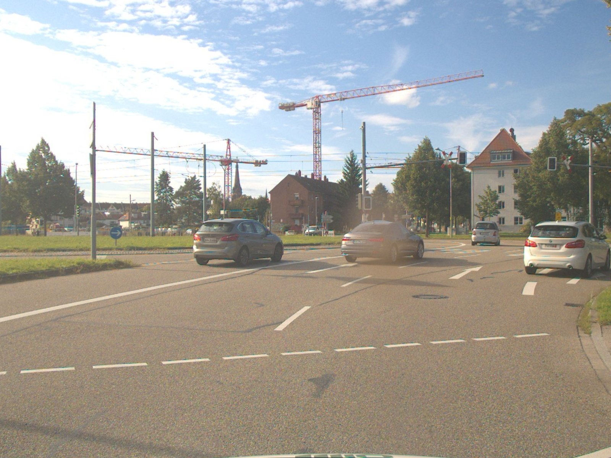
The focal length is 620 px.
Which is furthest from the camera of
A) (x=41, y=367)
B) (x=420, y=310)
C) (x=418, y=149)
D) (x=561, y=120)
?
(x=418, y=149)

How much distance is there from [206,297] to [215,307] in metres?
1.59

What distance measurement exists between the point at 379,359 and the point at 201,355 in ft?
6.64

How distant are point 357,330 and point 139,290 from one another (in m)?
6.51

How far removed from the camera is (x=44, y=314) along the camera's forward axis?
9999 mm

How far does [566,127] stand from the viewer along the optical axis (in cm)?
6651

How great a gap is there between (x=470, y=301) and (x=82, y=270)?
11371mm

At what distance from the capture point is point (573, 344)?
8018 mm

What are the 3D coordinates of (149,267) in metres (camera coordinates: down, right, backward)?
(1.18, -5.00, -19.80)

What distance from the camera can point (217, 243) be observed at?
20.1 meters

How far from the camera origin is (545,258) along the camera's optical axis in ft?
56.8

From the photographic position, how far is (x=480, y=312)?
10.7 meters

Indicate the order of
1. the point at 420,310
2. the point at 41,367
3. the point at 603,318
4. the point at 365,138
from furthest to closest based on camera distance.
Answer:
the point at 365,138 → the point at 420,310 → the point at 603,318 → the point at 41,367

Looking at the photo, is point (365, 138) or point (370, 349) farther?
point (365, 138)

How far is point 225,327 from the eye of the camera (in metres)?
9.08

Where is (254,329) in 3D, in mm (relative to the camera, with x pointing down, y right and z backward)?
(1378, -733, -8861)

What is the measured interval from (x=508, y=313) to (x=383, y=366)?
474cm

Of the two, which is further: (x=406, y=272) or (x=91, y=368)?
(x=406, y=272)

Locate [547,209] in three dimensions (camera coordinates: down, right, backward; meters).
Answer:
(-2.23, 29.03, -73.79)

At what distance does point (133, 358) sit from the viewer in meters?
6.91

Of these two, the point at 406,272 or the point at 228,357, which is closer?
the point at 228,357

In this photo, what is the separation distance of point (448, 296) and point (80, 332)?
744 cm

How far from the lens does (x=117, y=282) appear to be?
15.1 m
